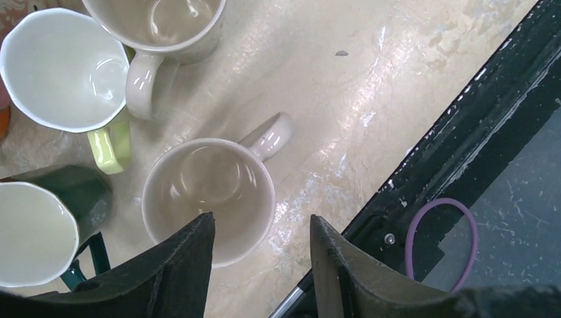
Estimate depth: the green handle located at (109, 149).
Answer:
24.2 cm.
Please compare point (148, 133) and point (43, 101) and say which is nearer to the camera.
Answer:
Point (43, 101).
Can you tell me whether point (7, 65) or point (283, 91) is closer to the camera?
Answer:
Point (7, 65).
